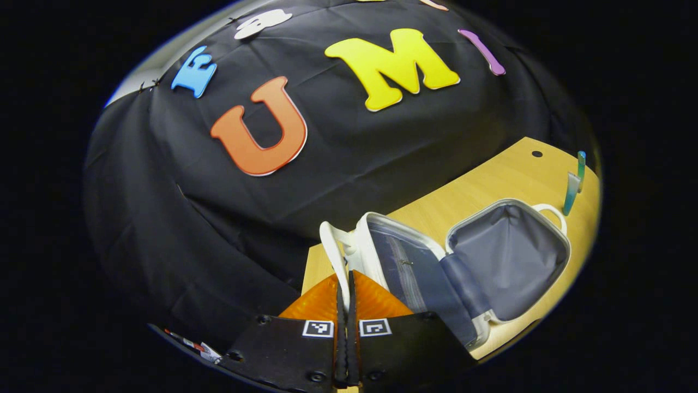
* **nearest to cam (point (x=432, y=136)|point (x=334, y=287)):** point (x=334, y=287)
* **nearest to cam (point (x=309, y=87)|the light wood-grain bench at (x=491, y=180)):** point (x=309, y=87)
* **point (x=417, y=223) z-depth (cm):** 46.6
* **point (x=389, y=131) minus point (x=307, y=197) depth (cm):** -8.1
